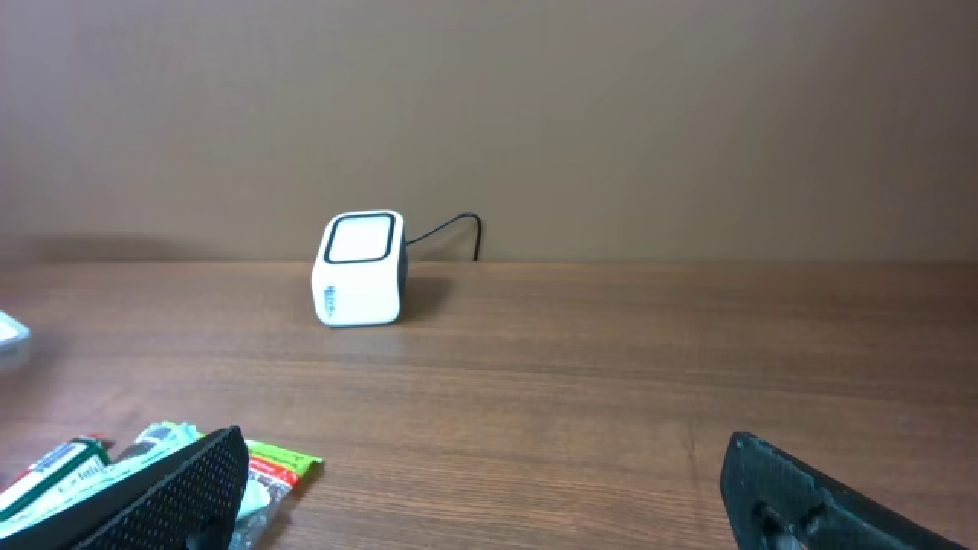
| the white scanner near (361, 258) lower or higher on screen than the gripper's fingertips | higher |
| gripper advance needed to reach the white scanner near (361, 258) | 40 cm |
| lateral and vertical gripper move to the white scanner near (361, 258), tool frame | 13 cm to the left / 13 cm down |
